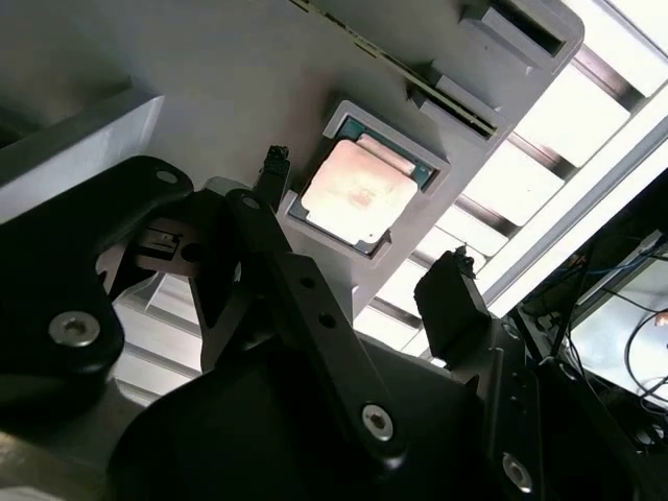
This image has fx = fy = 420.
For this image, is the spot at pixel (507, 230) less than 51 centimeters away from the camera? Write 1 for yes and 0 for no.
1
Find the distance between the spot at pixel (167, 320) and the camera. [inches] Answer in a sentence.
Relative to the camera, the spot at pixel (167, 320) sits at a depth of 10.4 inches.
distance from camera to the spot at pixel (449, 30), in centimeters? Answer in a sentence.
Seen from the camera, the spot at pixel (449, 30) lies at a depth of 16.5 centimeters.
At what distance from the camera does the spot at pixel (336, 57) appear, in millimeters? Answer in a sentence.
The spot at pixel (336, 57) has a depth from the camera of 172 millimeters.
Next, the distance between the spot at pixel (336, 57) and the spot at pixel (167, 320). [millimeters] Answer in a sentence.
A straight line from the spot at pixel (336, 57) to the spot at pixel (167, 320) would be 188 millimeters long.
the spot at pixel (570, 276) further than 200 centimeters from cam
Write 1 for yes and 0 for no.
0
